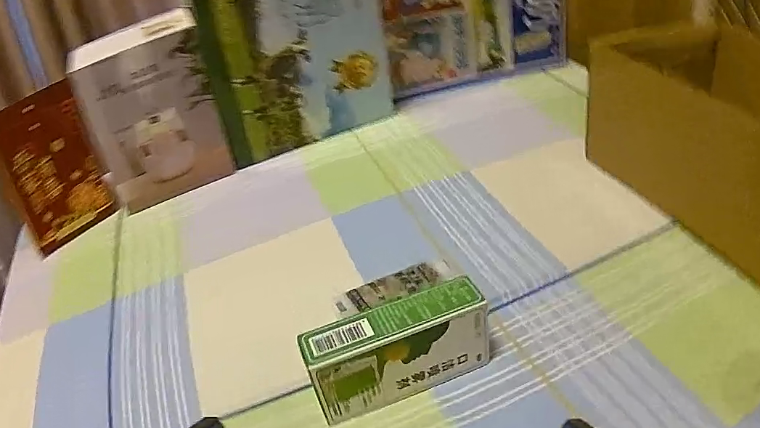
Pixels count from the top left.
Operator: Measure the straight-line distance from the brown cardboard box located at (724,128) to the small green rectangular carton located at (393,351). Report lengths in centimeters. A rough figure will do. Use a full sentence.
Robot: The straight-line distance between the brown cardboard box located at (724,128) and the small green rectangular carton located at (393,351) is 29 centimeters.
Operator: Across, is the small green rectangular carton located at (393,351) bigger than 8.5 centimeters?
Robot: No
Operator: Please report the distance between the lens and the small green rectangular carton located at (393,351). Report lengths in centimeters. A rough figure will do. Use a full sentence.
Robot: The small green rectangular carton located at (393,351) is at a depth of 32 centimeters.
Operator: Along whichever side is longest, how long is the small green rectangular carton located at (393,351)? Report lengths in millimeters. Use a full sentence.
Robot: Measured along its longest side, the small green rectangular carton located at (393,351) is about 114 millimeters.
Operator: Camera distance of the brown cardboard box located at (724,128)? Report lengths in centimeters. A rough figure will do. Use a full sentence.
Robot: From where the picture was taken, the brown cardboard box located at (724,128) is about 34 centimeters away.
